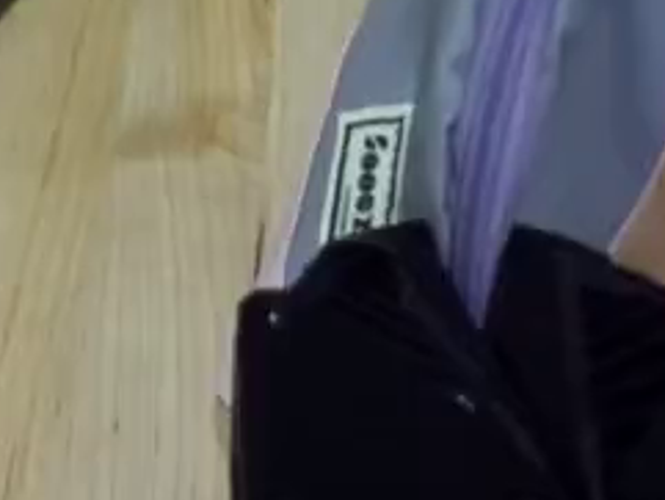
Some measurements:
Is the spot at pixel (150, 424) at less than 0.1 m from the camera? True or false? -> False.
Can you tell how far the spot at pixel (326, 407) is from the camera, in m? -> 0.127 m.
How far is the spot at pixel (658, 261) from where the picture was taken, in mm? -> 283 mm.
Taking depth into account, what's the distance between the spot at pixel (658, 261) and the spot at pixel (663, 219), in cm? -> 1.2 cm.
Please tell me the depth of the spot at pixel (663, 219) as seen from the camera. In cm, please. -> 28.7 cm.
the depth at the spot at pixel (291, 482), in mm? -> 116 mm.
